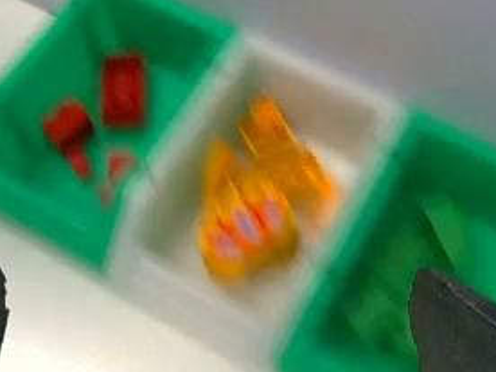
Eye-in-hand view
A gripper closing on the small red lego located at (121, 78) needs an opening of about 34 mm.
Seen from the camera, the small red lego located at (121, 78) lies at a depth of 538 mm.
